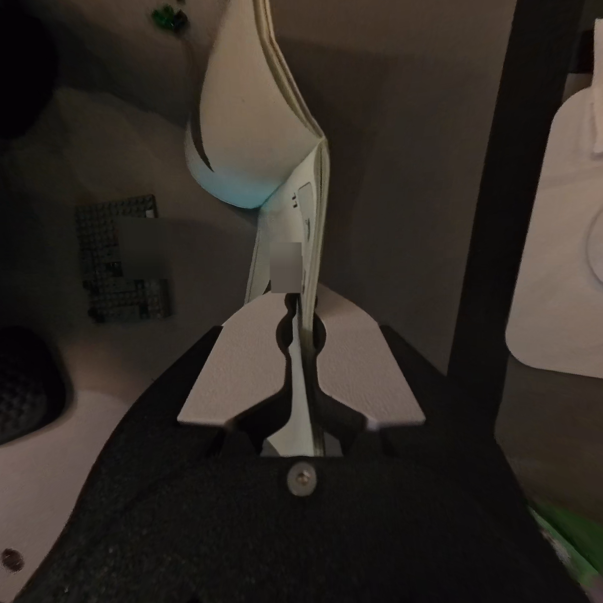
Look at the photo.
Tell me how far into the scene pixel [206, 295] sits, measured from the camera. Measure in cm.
Its depth is about 26 centimetres.
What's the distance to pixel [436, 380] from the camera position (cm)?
7 centimetres.
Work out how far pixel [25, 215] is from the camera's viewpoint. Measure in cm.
That's 29 centimetres.
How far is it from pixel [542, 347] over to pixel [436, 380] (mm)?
They're about 225 millimetres apart.
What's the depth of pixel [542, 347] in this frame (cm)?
Approximately 22 centimetres.
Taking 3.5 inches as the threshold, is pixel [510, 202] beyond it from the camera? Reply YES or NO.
YES
